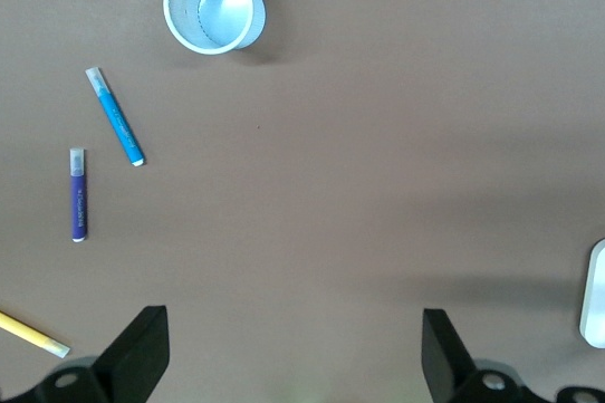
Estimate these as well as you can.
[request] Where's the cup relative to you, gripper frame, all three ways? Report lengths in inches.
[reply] left 4.7 / up 7.6 / forward 14.8
